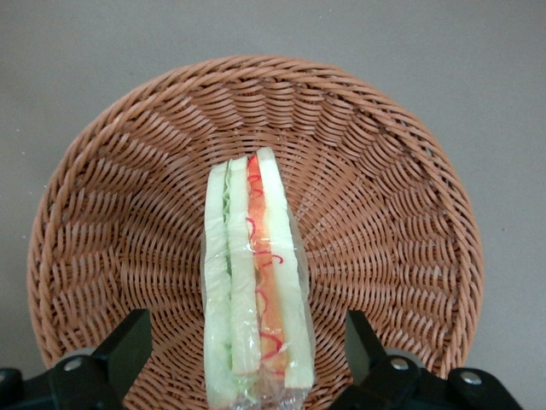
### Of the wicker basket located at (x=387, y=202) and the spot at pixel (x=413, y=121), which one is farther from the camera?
The wicker basket located at (x=387, y=202)

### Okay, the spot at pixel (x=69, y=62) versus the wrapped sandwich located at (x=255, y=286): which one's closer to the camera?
The wrapped sandwich located at (x=255, y=286)

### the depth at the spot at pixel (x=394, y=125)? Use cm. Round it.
20 cm

